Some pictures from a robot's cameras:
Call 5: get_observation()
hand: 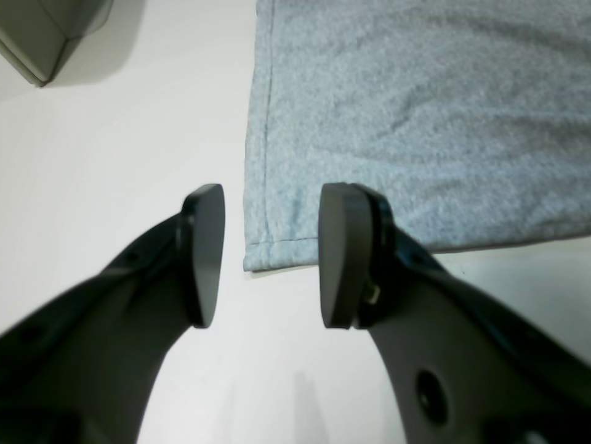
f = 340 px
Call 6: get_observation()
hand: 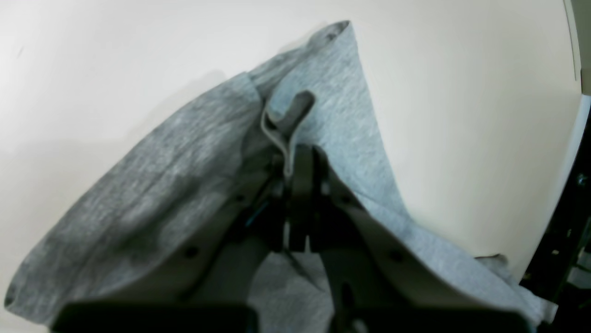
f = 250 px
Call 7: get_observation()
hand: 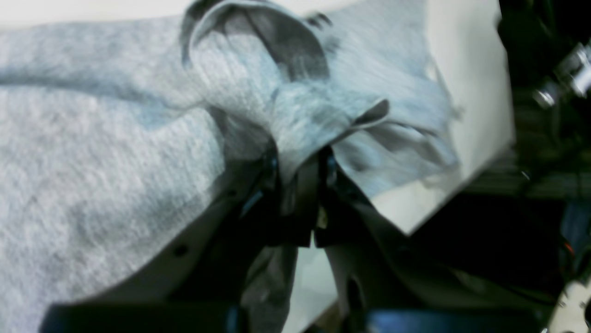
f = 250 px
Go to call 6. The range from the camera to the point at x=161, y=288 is 2 inches.
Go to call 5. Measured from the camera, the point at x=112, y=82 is 17 inches away.
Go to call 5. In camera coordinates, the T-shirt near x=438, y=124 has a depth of 11 inches.
